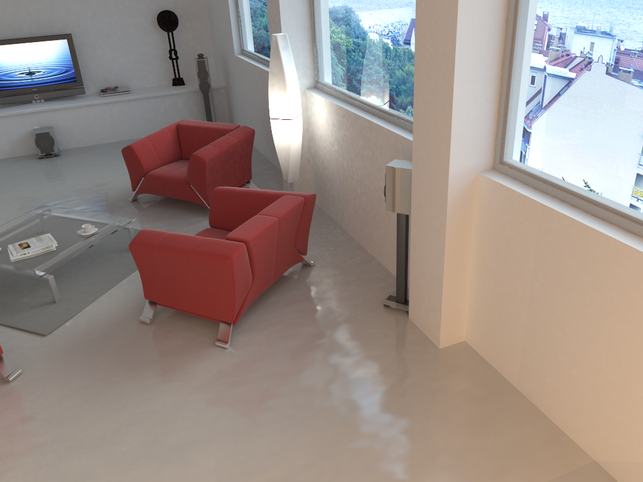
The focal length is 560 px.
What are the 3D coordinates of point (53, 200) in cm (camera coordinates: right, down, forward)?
(-313, -47, 650)

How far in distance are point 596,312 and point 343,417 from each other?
4.80 ft

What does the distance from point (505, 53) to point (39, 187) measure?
19.6ft

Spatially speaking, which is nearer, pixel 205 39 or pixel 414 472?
pixel 414 472

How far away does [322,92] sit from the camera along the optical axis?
5364 millimetres

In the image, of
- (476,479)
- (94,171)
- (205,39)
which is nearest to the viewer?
(476,479)

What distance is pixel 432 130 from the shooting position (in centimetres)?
320

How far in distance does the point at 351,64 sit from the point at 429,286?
7.09ft

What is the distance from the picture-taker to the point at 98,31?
8.44 meters

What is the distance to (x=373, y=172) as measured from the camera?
4.51 metres

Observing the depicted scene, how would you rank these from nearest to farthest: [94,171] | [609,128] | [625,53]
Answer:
[625,53]
[609,128]
[94,171]

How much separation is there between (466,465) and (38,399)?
2578 millimetres

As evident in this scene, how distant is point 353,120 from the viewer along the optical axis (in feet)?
15.3

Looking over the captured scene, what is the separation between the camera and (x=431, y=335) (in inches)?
148

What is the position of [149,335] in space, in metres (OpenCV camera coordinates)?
(-1.23, 0.68, 4.00)

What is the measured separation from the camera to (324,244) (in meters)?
5.13

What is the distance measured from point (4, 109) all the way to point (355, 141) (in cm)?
599

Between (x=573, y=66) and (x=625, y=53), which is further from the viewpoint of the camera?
(x=573, y=66)

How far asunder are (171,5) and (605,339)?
8.22 meters

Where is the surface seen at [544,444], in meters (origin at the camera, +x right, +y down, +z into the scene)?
(1.18, 1.07, 2.94)

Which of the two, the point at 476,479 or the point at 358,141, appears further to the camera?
the point at 358,141

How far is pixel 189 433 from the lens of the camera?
314 cm

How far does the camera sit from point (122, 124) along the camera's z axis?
28.0 ft
